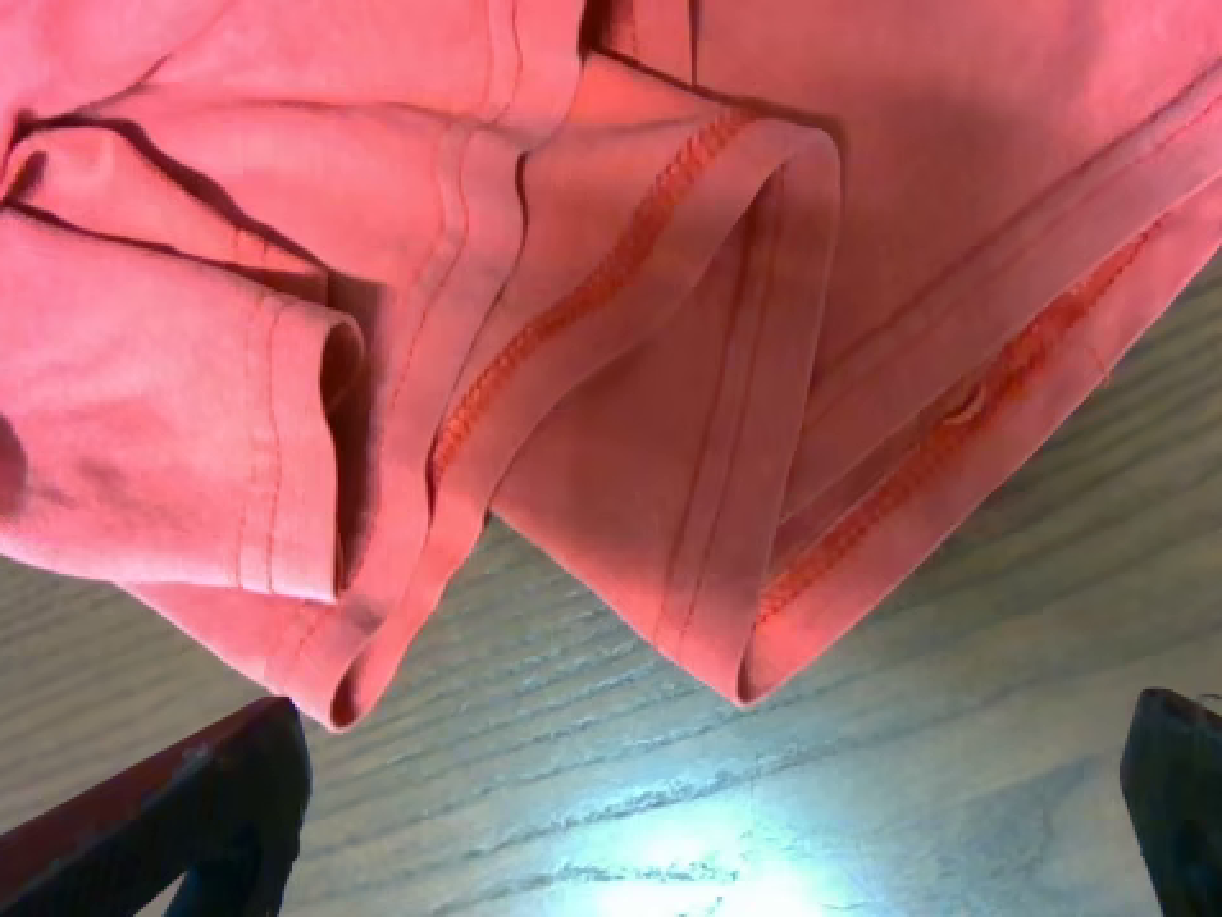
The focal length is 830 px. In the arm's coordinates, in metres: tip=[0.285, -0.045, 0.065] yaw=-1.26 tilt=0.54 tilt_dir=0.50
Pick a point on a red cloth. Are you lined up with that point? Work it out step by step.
Red cloth: pixel (285, 336)
Going straight down, the gripper lands at: (745, 674)
Gap right in the picture ≈ -0.089 m
Gap up in the picture ≈ 0.064 m
Picture right, in the arm's axes = (cos(yaw), sin(yaw)) = (cos(-1.26), sin(-1.26)) = (0.306, -0.952)
Picture up, in the arm's axes = (-sin(yaw), cos(yaw)) = (0.952, 0.306)
Move = gap right × picture right + gap up × picture up = -0.089 × (0.306, -0.952) + 0.064 × (0.952, 0.306) = (0.034, 0.104) m
Goal = tip + move = (0.285, -0.045) + (0.034, 0.104) = (0.319, 0.059) m
Length of the move = √(0.034² + 0.104²) = 0.109 m
Lined up (within 0.02 m)? 0.109 ≥ 0.02, so no
